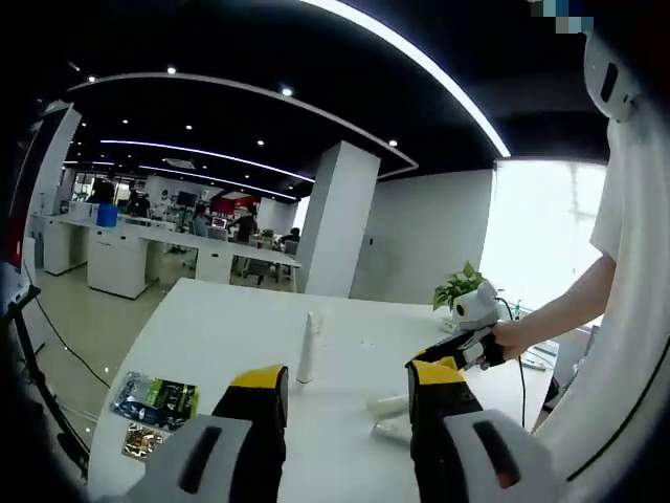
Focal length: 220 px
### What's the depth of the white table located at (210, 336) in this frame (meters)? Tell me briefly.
Roughly 0.48 metres from the viewpoint.

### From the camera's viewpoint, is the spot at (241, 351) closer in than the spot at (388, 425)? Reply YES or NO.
NO

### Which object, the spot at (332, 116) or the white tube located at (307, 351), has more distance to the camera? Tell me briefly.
The spot at (332, 116) sits farther back.

